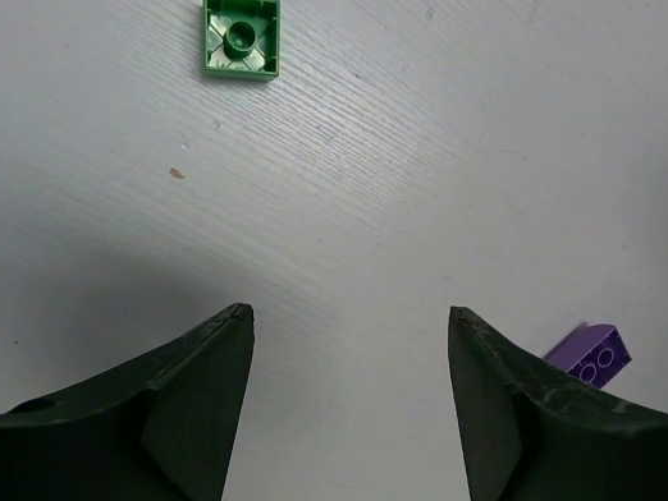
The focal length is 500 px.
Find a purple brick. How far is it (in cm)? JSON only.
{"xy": [594, 354], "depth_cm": 31.7}
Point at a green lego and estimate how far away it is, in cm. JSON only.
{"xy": [241, 24], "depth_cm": 21.5}
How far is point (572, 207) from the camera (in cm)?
31.4
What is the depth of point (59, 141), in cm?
21.6
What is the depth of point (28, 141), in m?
0.213
